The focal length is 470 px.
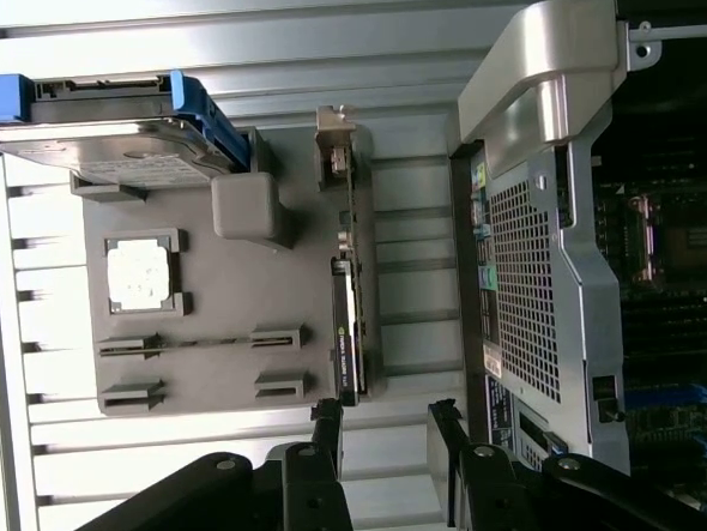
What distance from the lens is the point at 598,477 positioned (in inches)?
3.71

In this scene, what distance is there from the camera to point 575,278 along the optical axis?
198 millimetres

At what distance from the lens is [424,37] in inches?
14.27

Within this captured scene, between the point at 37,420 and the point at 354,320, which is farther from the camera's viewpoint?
the point at 37,420

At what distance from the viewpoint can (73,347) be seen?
1.207ft

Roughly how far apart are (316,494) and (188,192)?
31.4cm

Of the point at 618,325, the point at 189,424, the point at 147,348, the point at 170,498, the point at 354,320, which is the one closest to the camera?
the point at 170,498

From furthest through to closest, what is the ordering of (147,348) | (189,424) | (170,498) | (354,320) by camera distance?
(189,424)
(147,348)
(354,320)
(170,498)

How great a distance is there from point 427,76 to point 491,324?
0.194 meters

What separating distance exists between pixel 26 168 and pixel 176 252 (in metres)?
0.136

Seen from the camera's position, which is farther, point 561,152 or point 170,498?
point 561,152

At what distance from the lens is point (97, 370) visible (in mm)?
361

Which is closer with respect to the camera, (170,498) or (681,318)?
(170,498)

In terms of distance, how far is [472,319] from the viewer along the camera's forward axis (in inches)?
13.69

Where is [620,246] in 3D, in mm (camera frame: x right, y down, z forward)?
(197, -14, 344)

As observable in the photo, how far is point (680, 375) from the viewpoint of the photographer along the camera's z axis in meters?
0.344

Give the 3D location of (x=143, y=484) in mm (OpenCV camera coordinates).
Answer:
(-165, 173, 367)

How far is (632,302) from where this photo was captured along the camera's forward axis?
0.344 meters

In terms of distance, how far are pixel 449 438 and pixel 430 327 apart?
0.243m

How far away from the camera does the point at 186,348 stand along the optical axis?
34.6 cm

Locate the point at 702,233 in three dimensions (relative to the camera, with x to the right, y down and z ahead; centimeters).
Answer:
(26.0, -2.4, 34.4)

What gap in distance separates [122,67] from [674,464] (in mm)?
517

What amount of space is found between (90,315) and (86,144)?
0.619ft
